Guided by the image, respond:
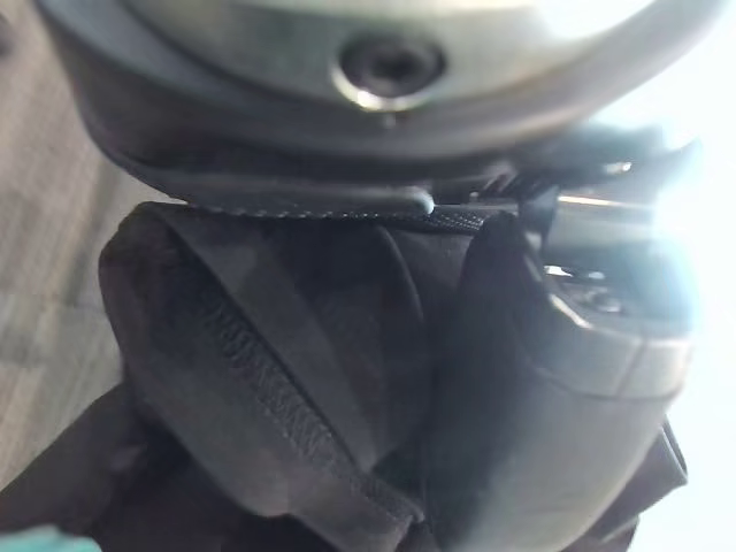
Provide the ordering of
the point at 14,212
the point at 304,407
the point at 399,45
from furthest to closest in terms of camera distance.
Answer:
the point at 14,212 → the point at 304,407 → the point at 399,45

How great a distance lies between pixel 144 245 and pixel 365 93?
57 millimetres

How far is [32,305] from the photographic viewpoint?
1.601ft

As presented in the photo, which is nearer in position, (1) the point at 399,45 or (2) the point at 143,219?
(1) the point at 399,45

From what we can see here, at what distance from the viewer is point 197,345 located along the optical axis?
0.07 meters

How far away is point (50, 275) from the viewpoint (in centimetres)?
49.4

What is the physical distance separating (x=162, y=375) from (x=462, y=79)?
0.07 metres

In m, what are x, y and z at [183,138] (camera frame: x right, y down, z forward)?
(-0.028, -0.022, 0.048)

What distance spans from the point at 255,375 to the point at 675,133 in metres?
0.08

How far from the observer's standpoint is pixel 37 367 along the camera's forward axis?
50.8 centimetres

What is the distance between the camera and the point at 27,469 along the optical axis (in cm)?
9.8

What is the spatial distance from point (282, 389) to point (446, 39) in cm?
6.4

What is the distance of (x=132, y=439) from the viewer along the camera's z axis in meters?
0.08

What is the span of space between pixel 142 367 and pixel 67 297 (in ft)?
2.01

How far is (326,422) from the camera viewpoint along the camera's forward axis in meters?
0.07

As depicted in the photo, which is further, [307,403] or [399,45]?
[307,403]

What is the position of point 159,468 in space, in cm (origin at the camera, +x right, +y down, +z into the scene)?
(-5.1, 4.0, 7.9)

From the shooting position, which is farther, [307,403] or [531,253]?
[307,403]

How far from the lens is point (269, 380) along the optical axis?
0.227ft

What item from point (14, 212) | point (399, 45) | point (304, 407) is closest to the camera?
point (399, 45)

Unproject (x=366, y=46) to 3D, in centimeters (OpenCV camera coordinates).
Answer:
(-0.2, -2.8, 3.8)

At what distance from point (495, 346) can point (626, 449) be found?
0.91 inches

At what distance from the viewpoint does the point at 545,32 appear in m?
0.04
